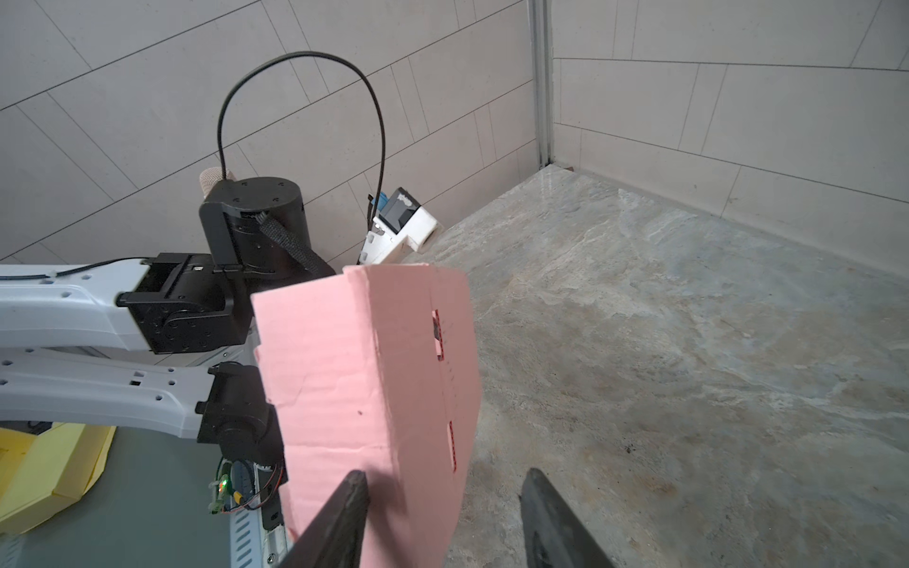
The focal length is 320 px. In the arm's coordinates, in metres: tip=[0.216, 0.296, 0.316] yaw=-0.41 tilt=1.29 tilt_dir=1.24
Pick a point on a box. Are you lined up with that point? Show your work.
Box: at (363, 374)
Spot straight below the gripper: (460, 526)
Error right in the image ≈ -0.011 m
Error up in the image ≈ 0.018 m
Image right, in the arm's axes = (cos(yaw), sin(yaw)) = (cos(-0.41), sin(-0.41)) = (0.917, -0.399)
Image up, in the arm's axes = (-sin(yaw), cos(yaw)) = (0.399, 0.917)
Move = error right × image right + error up × image up = -0.011 × (0.917, -0.399) + 0.018 × (0.399, 0.917) = (-0.003, 0.021) m
Target = tip + move = (0.216, 0.296) + (-0.003, 0.021) = (0.213, 0.317) m
Distance to move = √((-0.003)² + 0.021²) = 0.021 m
Lined up (within 0.02 m)? 0.021 ≥ 0.02, so no
